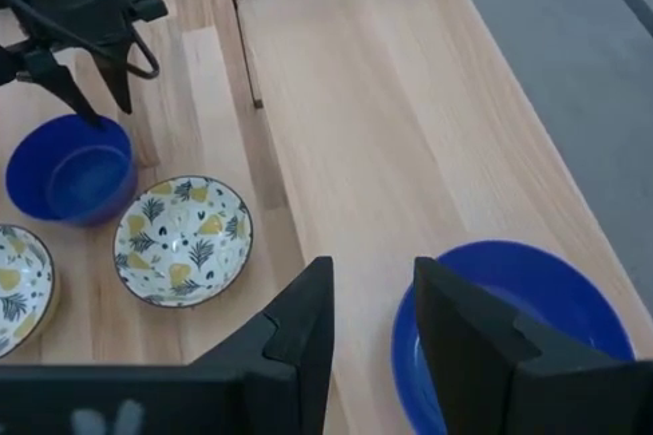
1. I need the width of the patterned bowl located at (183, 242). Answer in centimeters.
11.9
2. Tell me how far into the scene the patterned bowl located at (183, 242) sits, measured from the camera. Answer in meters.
0.423
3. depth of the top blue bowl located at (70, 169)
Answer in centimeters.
46.4
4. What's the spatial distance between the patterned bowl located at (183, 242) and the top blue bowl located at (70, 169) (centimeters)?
16.2
